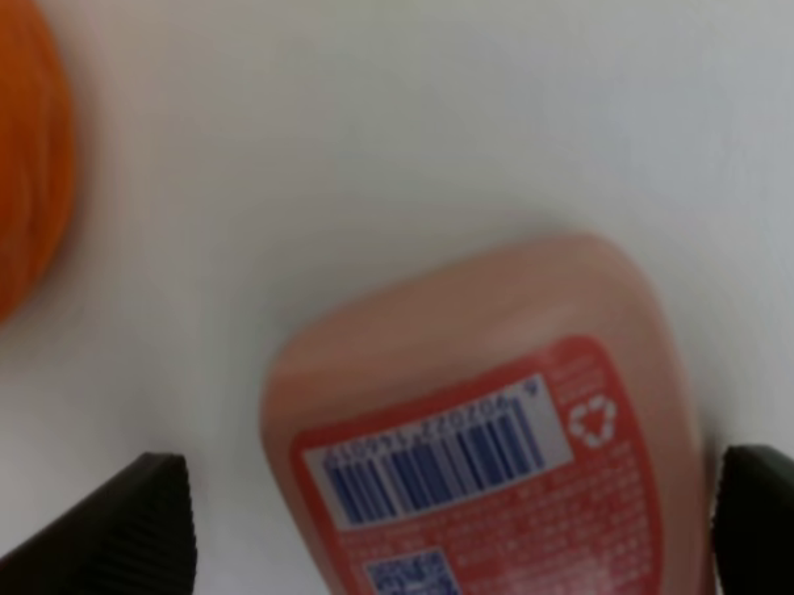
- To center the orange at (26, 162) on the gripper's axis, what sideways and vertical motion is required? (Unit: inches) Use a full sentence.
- In the wrist camera view, aligning the jaws with the orange at (26, 162) takes a move of 2.2 in left and 1.9 in up.
